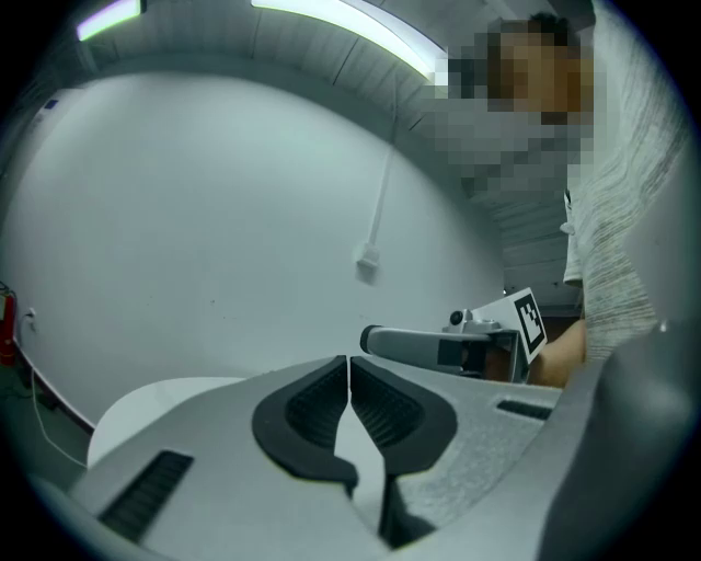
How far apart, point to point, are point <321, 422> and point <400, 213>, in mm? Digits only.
978
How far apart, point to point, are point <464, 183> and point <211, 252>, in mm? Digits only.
2157
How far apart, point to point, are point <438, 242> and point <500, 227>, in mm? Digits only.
1822
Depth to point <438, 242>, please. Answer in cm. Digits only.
103.1
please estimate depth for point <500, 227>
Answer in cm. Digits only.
183.8
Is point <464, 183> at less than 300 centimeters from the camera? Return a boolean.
True
